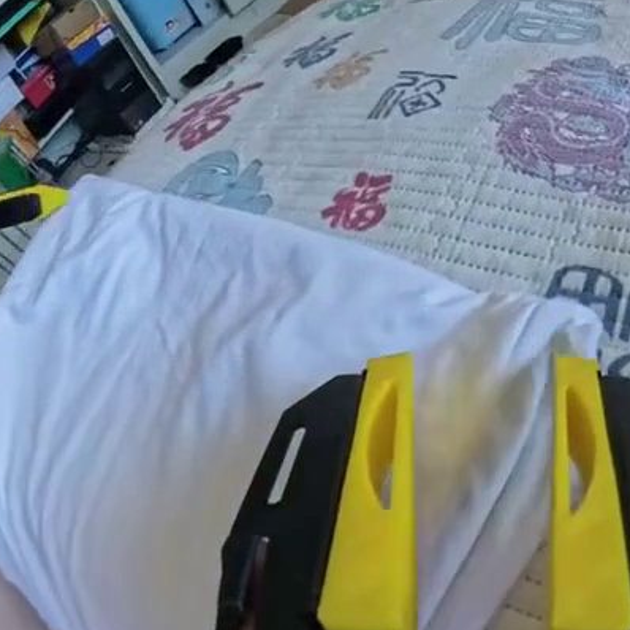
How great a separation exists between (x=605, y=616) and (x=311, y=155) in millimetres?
375

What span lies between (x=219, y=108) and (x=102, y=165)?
188.7cm

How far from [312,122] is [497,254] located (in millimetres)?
241

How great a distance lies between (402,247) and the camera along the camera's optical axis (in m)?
0.274

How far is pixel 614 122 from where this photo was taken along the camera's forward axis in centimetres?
24.9

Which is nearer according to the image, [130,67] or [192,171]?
[192,171]

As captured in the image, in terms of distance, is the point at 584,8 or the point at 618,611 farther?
the point at 584,8

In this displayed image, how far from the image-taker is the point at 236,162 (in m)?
0.428

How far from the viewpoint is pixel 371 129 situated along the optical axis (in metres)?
0.352

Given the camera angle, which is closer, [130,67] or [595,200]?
[595,200]

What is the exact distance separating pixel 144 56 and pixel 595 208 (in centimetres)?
227.6

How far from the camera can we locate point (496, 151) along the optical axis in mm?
277

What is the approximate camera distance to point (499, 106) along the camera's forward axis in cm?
30.1

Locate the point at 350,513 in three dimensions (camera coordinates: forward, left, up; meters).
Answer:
(0.074, -0.005, -0.035)

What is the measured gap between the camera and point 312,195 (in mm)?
342

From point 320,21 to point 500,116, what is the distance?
435 mm

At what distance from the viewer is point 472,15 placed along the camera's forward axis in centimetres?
41.4

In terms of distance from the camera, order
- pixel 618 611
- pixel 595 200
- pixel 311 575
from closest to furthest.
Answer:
1. pixel 618 611
2. pixel 311 575
3. pixel 595 200

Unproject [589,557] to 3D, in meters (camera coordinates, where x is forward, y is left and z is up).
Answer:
(0.052, -0.040, -0.038)

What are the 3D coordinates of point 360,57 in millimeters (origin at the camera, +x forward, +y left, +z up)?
(441, -30, 273)

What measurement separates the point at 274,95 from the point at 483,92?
24.4 centimetres

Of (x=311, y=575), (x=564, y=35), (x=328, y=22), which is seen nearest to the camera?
(x=311, y=575)

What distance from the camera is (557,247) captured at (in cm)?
22.3
